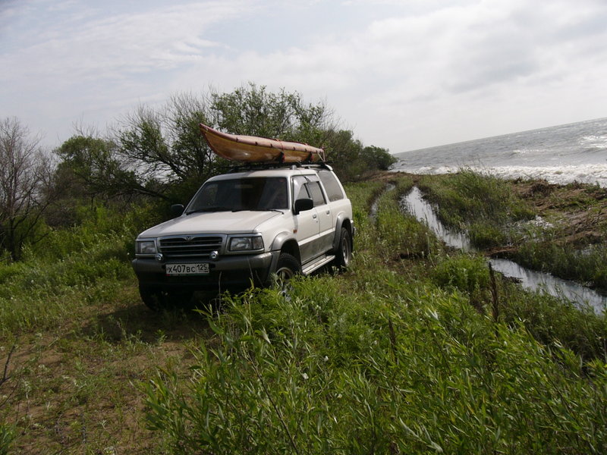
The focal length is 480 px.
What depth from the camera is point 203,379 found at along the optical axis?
210cm

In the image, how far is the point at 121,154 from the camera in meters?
15.7

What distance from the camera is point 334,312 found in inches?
191

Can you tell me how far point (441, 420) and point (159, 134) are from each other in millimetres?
14954

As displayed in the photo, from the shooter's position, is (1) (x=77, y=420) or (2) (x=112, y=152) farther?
(2) (x=112, y=152)

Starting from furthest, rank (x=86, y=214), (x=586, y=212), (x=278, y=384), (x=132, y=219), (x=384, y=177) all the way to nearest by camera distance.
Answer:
(x=384, y=177) → (x=86, y=214) → (x=132, y=219) → (x=586, y=212) → (x=278, y=384)

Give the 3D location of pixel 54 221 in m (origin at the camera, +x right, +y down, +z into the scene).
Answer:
(-10.29, -0.23, 19.70)

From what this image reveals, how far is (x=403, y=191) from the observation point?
27.2 m

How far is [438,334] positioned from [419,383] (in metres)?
0.48

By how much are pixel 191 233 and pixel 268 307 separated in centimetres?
159

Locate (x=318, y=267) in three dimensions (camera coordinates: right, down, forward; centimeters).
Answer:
(23, 61, 735)

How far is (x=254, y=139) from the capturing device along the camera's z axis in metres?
8.04

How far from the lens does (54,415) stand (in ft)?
12.1

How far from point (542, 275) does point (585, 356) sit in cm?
373

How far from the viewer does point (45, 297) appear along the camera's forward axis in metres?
8.02

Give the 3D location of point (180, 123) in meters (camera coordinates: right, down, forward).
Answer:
(-3.94, -3.35, 15.34)

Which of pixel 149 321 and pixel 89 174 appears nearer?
pixel 149 321

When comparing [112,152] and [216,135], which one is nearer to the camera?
[216,135]

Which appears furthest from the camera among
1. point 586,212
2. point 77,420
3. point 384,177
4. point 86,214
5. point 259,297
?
point 384,177

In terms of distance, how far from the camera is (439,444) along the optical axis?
186 cm

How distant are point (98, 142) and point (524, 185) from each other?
16.9 metres

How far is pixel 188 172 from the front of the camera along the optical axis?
15562mm

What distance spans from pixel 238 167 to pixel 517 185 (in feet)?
52.8
